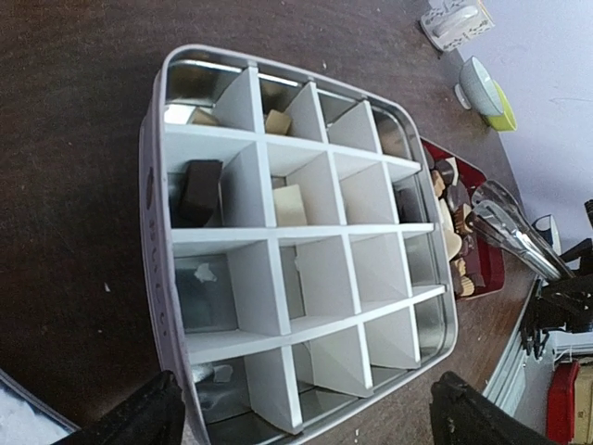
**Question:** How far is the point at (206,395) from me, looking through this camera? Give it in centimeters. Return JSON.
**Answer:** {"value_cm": 14.3}

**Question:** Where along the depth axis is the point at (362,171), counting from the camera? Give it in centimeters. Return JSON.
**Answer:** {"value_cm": 20.2}

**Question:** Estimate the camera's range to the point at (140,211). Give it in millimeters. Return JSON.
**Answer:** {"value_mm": 145}

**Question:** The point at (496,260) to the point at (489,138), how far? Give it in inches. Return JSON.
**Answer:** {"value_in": 11.4}

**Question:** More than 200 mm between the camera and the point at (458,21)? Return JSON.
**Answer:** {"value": true}

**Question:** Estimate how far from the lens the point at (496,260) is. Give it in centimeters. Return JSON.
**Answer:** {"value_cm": 37.5}

